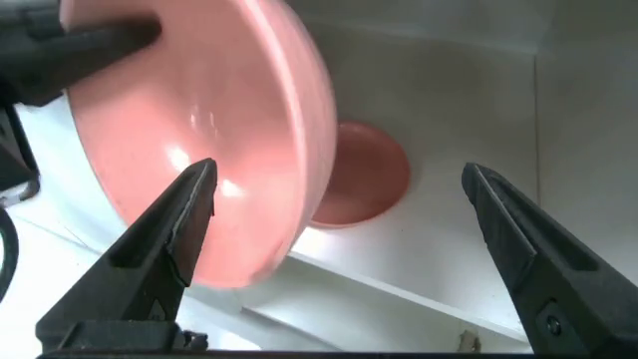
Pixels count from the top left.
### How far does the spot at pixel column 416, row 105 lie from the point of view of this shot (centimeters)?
48 cm.

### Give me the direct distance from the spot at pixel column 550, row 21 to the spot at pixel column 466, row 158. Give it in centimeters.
28 cm.

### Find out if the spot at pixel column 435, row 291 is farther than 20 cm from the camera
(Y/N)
Y.

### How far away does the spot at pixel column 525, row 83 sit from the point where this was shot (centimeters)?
50 cm.

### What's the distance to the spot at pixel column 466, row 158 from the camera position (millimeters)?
405 mm.

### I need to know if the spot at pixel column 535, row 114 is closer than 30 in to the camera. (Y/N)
Y.

